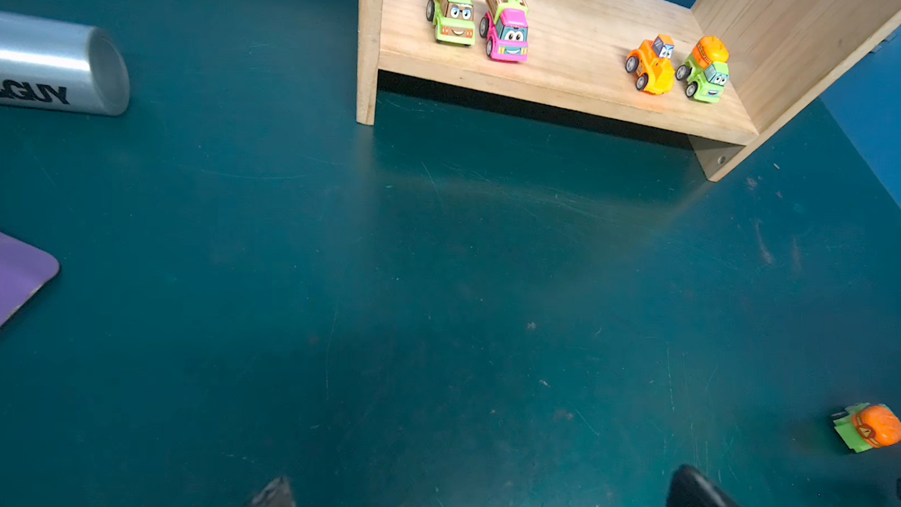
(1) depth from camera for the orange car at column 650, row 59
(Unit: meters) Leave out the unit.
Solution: 0.326
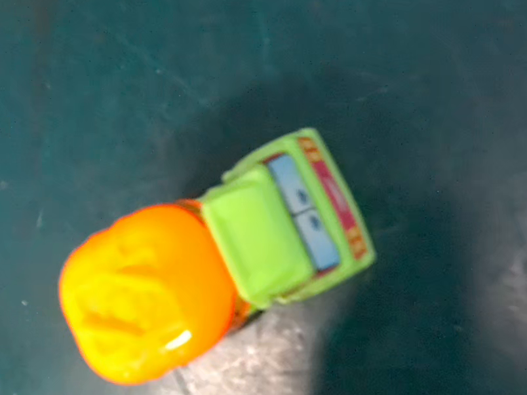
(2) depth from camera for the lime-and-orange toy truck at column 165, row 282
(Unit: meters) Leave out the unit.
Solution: 0.067
